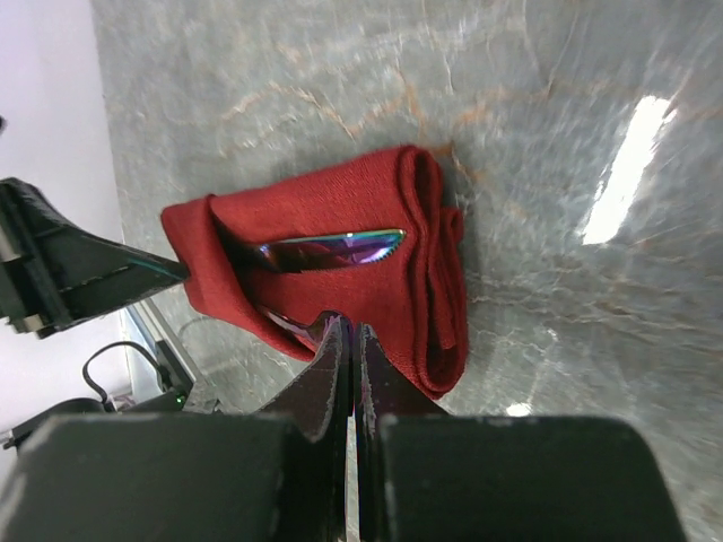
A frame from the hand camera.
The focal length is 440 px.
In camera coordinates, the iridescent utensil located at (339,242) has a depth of 179 mm.
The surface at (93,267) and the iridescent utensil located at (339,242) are 205 mm apart.
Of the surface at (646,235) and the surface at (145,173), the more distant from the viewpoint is the surface at (145,173).
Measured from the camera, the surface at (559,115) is 122 mm away.
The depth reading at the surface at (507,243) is 144 mm.
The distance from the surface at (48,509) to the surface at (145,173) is 461 mm.
